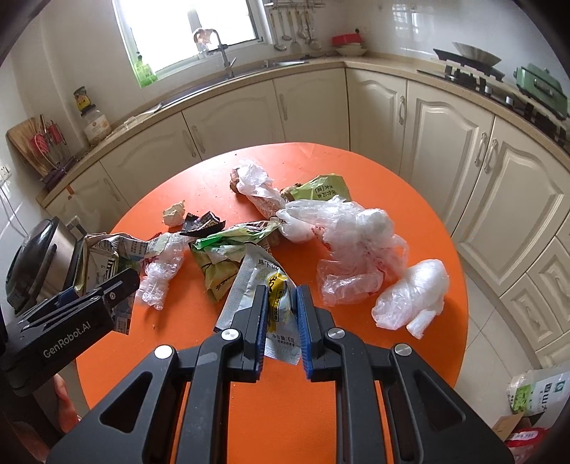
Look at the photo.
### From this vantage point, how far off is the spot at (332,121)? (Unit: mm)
1056 mm.

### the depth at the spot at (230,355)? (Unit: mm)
69 mm.

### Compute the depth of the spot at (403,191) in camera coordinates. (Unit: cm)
26.1 cm.

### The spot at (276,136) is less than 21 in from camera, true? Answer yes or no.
No.

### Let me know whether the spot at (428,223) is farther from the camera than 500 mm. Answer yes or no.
No.

